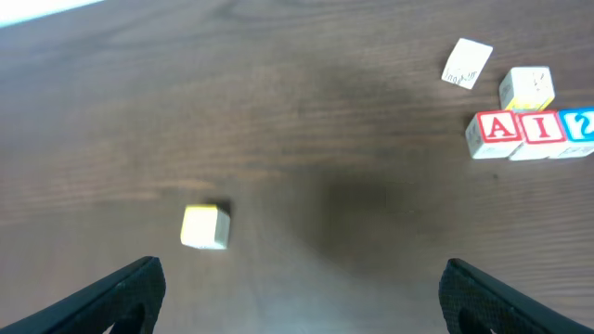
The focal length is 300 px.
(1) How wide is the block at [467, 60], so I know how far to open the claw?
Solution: 0.030 m
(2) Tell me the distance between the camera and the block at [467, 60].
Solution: 0.273 m
